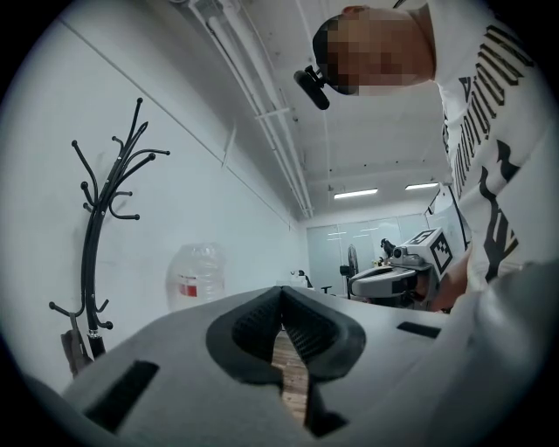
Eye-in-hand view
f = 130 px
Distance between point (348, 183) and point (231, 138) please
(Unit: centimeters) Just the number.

353.4

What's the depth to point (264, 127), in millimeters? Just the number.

1369

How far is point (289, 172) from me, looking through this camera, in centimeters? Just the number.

215.8

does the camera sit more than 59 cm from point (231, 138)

yes

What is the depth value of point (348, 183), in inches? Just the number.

143.8

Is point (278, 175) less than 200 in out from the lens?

yes

